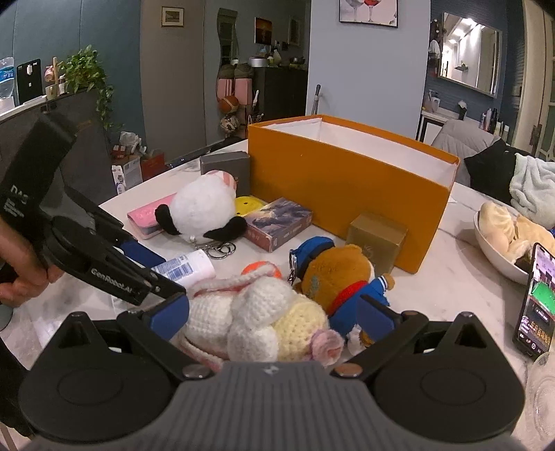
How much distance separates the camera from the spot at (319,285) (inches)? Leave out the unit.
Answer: 8.3
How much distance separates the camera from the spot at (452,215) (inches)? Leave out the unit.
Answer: 16.3
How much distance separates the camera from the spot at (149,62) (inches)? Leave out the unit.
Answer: 66.2
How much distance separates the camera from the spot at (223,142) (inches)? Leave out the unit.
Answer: 104.7
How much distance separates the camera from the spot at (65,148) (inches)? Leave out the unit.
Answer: 4.9
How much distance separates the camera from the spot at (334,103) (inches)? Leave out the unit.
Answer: 71.1
